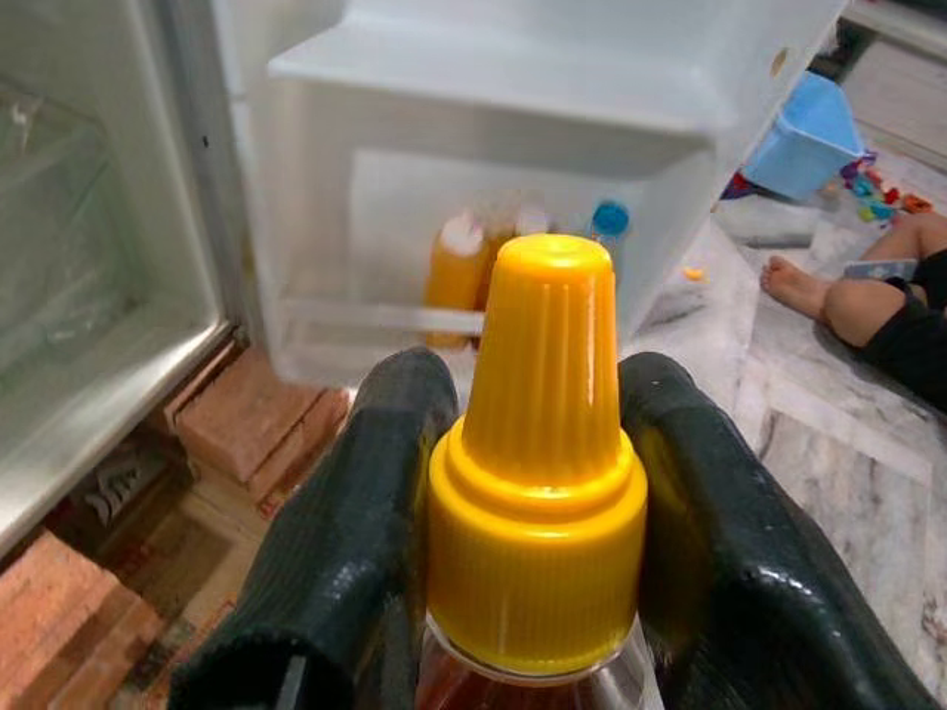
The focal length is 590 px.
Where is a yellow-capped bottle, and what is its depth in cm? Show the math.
Location: (536, 472)
Opposite edges: (435, 449), (639, 461)
Apparent size = sqrt((639 - 435)^2 + (461 - 449)^2) = 204 px
Physical size: about 2.5 cm
Depth = focal length * physical size / apparent size = 590 * 2.5 / 204 = 7.2 cm
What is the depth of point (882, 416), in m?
1.102
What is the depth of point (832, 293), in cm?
116.0
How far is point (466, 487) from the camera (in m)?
0.068
